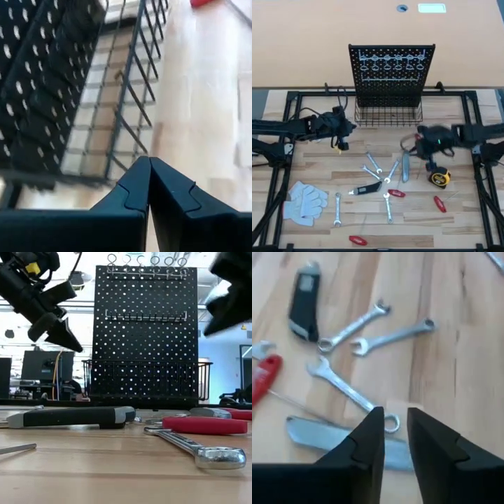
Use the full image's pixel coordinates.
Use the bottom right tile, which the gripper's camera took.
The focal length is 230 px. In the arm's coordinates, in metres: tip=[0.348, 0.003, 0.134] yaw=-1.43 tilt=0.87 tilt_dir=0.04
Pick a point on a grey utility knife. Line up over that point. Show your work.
Grey utility knife: at (323, 435)
Spot straight below the gripper: (370, 464)
Error right in the image ≈ -0.046 m
Error up in the image ≈ 0.023 m
Image right, in the arm's axes = (cos(yaw), sin(yaw)) = (cos(-1.43), sin(-1.43)) = (0.140, -0.990)
Image up, in the arm's axes = (-sin(yaw), cos(yaw)) = (0.990, 0.140)
Move = error right × image right + error up × image up = -0.046 × (0.140, -0.990) + 0.023 × (0.990, 0.140) = (0.016, 0.049) m
New position = tip + move = (0.348, 0.003) + (0.016, 0.049) = (0.364, 0.052) m
Length of the move = √(0.016² + 0.049²) = 0.052 m
Lined up to begin with (within 0.02 m)? 0.052 ≥ 0.02, so no
